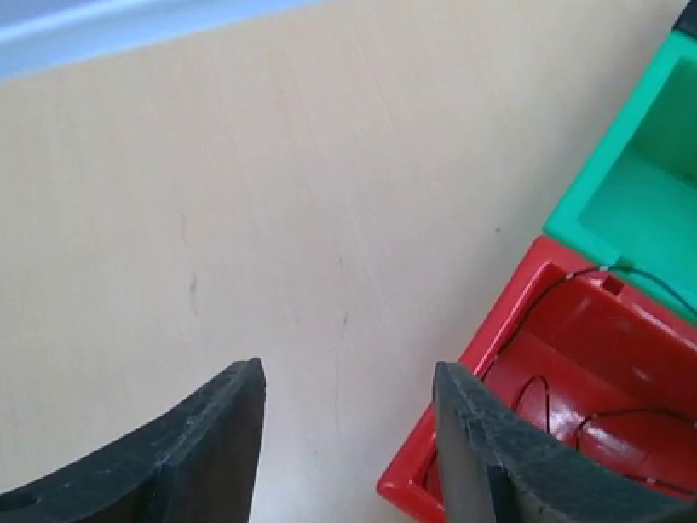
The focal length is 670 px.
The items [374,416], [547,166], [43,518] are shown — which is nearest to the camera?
[43,518]

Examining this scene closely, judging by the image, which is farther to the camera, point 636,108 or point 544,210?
point 544,210

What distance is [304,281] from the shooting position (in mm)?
342

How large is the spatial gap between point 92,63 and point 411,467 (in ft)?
0.995

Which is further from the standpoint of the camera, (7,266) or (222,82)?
(222,82)

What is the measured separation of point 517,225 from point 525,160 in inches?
1.56

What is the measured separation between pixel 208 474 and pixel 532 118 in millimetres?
320

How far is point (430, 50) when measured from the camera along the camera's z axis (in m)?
0.394

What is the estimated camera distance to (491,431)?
98 millimetres

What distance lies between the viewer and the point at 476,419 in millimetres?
103

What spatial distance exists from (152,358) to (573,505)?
0.290 m

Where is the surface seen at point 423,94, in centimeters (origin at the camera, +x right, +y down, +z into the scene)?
(4.3, -9.4, 38.2)

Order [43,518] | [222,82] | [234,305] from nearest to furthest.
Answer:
[43,518], [234,305], [222,82]

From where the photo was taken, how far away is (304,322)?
1.096 feet

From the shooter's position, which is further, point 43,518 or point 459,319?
point 459,319

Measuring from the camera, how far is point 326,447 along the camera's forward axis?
1.019 feet

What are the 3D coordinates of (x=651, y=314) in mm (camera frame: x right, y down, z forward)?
(117, 20, 251)

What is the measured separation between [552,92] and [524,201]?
7.3 cm

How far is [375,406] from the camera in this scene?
0.317 m

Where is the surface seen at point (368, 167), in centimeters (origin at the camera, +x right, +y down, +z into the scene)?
(1.1, -5.0, 36.6)

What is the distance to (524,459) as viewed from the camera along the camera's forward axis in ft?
0.284

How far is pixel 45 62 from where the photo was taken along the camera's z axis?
1.327 feet
